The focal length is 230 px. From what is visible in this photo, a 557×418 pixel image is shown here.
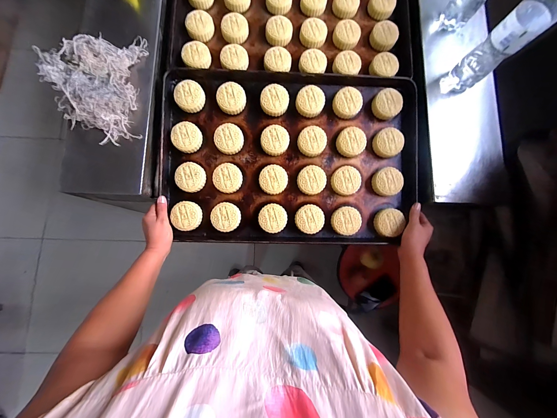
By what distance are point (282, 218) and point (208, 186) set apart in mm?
193

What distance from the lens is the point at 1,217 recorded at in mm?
1475

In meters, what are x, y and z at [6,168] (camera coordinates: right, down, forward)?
(-1.739, -0.259, 1.500)

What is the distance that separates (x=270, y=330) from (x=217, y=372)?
0.079m

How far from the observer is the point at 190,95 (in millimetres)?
536

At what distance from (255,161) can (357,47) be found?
412 millimetres

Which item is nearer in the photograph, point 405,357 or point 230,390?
point 230,390

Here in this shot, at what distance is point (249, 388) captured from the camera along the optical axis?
0.210 m

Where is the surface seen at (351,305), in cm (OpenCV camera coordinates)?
(30.7, 40.5, 98.4)

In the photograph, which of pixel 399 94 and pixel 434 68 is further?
pixel 434 68

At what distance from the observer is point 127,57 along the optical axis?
536 millimetres

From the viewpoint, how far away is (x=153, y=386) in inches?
7.72

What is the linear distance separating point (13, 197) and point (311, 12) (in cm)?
201.0

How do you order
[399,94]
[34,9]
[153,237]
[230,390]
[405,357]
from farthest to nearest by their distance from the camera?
1. [34,9]
2. [399,94]
3. [153,237]
4. [405,357]
5. [230,390]

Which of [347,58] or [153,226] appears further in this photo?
[347,58]

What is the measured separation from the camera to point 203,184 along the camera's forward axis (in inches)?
21.66

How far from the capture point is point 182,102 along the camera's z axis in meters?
0.536

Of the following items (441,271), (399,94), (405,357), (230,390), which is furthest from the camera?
(441,271)

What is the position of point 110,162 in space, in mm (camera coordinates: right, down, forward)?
(-377, -103, 528)

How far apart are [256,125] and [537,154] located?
0.732 metres

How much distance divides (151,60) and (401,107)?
0.606 meters

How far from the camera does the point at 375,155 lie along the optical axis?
57.8cm

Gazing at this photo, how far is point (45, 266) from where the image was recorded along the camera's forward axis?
134.3cm
